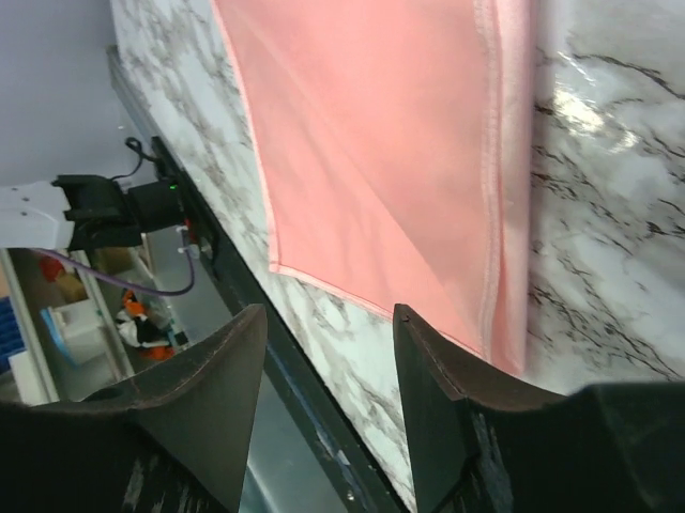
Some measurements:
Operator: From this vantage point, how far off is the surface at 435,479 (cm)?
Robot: 8.5 cm
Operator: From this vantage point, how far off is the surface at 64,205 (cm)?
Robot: 45.4 cm
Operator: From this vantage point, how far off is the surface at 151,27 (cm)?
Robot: 45.8 cm
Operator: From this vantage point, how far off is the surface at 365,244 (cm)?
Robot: 27.1 cm
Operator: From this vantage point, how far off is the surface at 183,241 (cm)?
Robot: 65.5 cm
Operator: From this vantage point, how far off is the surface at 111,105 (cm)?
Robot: 72.0 cm
